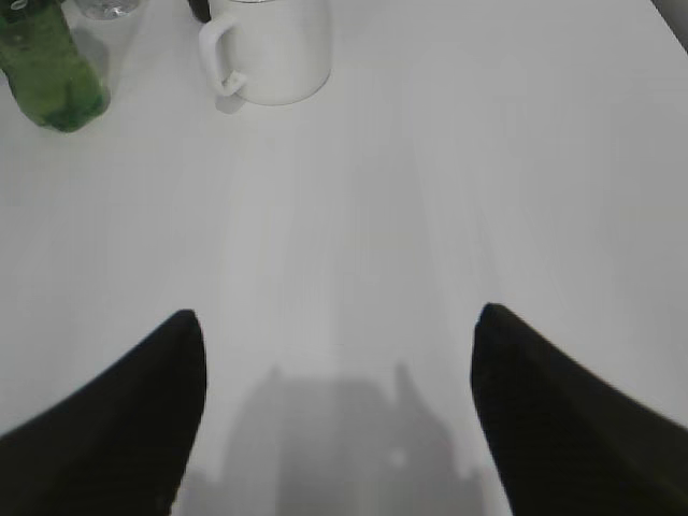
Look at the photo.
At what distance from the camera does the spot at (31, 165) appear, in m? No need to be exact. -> Approximately 0.39 meters.
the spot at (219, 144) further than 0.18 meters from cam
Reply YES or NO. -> YES.
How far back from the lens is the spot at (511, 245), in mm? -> I'd estimate 333 millimeters.
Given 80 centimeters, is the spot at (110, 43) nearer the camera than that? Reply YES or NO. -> YES.
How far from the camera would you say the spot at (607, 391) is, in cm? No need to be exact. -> 8 centimeters, roughly.
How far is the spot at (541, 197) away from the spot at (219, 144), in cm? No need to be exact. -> My estimate is 23 centimeters.
